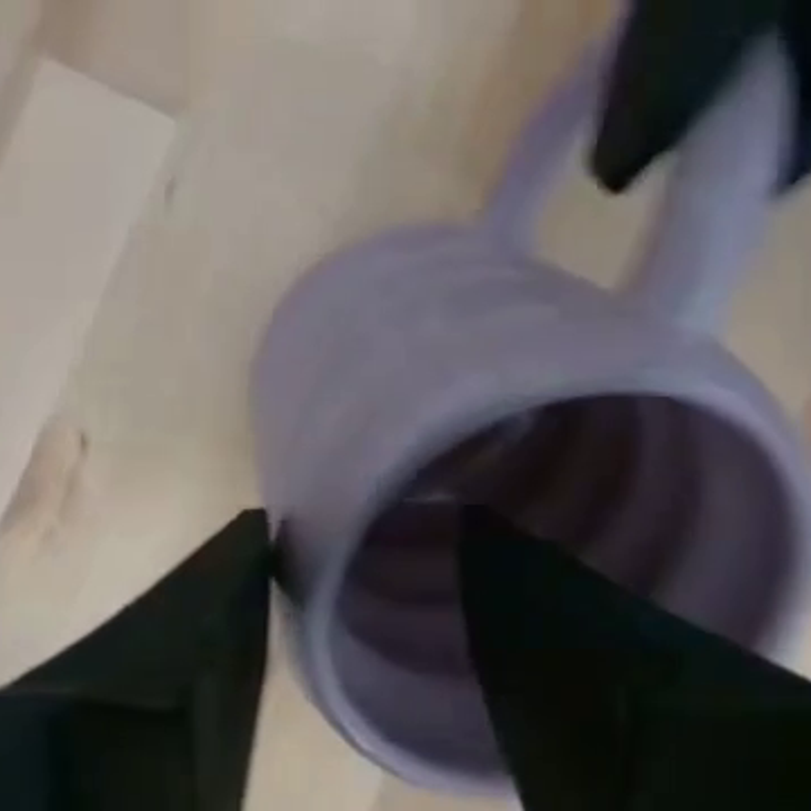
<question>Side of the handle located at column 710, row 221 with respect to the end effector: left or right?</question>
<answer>Going by the photo, right.</answer>
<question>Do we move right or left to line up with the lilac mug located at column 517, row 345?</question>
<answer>Right, judging by the image.</answer>
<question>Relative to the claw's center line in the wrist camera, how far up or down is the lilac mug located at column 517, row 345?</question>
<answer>Jog 1.2 inches up.</answer>
